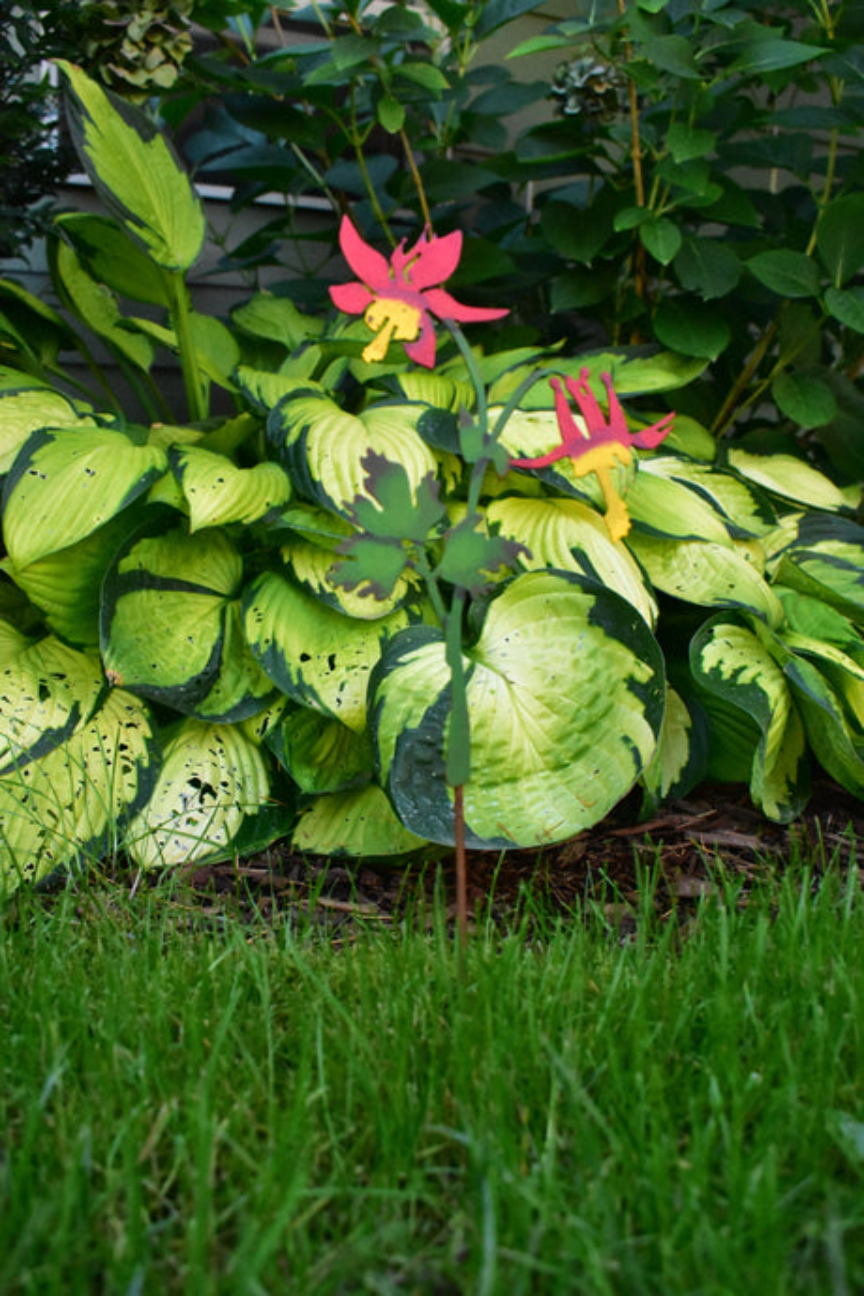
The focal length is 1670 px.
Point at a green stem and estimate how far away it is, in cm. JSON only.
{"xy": [186, 344], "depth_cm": 178.1}
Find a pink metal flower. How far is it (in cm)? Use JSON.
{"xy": [402, 292], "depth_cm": 127.1}
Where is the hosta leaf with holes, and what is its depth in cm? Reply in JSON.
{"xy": [524, 714], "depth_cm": 144.1}
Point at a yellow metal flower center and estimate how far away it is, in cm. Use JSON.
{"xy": [603, 476], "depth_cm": 131.1}
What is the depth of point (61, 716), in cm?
156.5
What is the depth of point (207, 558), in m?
1.66
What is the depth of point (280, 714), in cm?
161.4
